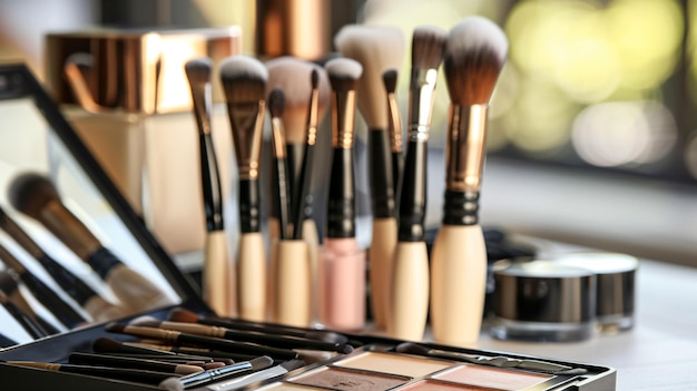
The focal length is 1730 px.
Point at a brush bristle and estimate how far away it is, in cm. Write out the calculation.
Position in the image: (373, 65)
Edge pixels: (369, 26), (378, 128)
Apparent size = sqrt((378 - 369)^2 + (128 - 26)^2) = 102 px
Actual size ≈ 4.9 cm
Depth = focal length * actual size / apparent size = 1730 * 4.9 / 102 = 83.1 cm
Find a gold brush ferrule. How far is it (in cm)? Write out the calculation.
Position in the image: (465, 147)
Edge pixels: (462, 191), (470, 106)
Apparent size = sqrt((470 - 462)^2 + (191 - 106)^2) = 85 px
Actual size ≈ 3.9 cm
Depth = focal length * actual size / apparent size = 1730 * 3.9 / 85 = 79.4 cm
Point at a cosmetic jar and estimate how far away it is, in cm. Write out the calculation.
Position in the image: (542, 301)
Edge pixels: (493, 295), (595, 308)
Apparent size = sqrt((595 - 493)^2 + (308 - 295)^2) = 103 px
Actual size ≈ 4.8 cm
Depth = focal length * actual size / apparent size = 1730 * 4.8 / 103 = 80.6 cm
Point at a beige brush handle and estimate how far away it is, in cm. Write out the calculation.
Position in the image: (458, 284)
Edge pixels: (455, 344), (460, 226)
Apparent size = sqrt((460 - 455)^2 + (344 - 226)^2) = 118 px
Actual size ≈ 5.5 cm
Depth = focal length * actual size / apparent size = 1730 * 5.5 / 118 = 80.6 cm
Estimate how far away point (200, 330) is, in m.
0.750
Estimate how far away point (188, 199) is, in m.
0.920
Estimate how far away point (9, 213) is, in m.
0.804
